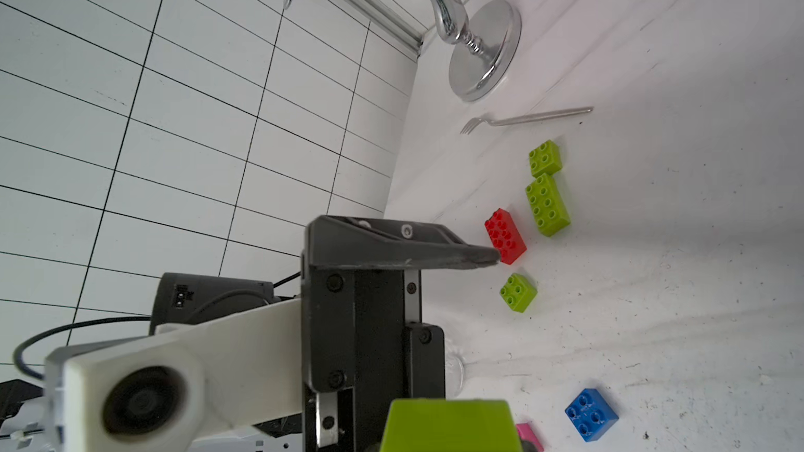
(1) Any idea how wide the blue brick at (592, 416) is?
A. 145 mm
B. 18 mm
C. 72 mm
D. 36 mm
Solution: D. 36 mm
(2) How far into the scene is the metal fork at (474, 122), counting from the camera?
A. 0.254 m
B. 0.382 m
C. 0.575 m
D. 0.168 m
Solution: C. 0.575 m
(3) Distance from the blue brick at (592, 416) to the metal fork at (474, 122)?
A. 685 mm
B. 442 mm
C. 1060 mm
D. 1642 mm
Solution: B. 442 mm
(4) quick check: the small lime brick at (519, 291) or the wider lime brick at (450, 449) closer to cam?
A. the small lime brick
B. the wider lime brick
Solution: B. the wider lime brick
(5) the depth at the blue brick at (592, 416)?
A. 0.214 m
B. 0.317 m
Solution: B. 0.317 m
